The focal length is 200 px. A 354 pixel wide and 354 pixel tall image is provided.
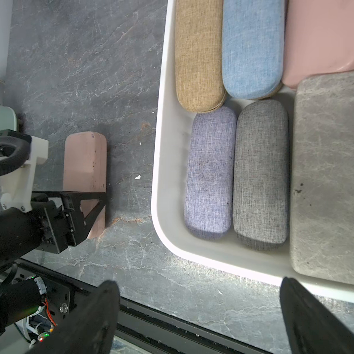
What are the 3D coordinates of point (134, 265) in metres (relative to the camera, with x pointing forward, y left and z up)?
(0.336, 0.067, -0.135)

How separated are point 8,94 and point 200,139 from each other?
0.59 meters

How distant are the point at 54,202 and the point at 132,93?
0.675 ft

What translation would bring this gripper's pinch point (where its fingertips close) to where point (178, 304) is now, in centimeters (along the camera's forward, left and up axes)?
(19.8, 0.8, -12.4)

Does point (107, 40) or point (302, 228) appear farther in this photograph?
point (107, 40)

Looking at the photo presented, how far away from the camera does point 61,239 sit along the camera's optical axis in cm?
27.1

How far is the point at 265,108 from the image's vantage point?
0.21 meters

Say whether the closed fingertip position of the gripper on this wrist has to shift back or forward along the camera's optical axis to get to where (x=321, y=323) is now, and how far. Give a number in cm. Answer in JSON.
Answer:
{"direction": "back", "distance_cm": 3.4}

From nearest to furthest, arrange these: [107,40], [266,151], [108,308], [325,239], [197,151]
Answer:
[108,308], [325,239], [266,151], [197,151], [107,40]

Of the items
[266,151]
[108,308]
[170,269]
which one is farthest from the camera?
[170,269]

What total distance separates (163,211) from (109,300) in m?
0.15

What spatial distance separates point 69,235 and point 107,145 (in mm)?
163

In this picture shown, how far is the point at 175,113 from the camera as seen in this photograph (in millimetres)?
255

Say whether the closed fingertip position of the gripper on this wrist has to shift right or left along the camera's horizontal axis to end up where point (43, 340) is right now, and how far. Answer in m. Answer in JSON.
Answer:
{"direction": "left", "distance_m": 0.053}

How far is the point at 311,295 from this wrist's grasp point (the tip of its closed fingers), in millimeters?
47

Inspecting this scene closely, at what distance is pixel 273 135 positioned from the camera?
20.1cm

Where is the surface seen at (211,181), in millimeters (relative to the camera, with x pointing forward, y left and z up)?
(235, -42, -5)

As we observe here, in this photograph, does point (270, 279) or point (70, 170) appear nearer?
point (270, 279)

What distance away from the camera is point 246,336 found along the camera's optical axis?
0.795ft

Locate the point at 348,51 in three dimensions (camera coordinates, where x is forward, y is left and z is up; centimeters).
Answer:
(14.7, -14.2, 9.6)

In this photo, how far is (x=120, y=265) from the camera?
350 millimetres

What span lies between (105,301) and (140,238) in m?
0.25

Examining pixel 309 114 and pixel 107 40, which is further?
pixel 107 40

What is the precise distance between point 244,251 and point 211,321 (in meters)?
0.12

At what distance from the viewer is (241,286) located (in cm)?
24.9

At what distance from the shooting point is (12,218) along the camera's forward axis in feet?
0.82

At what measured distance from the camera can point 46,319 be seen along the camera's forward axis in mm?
417
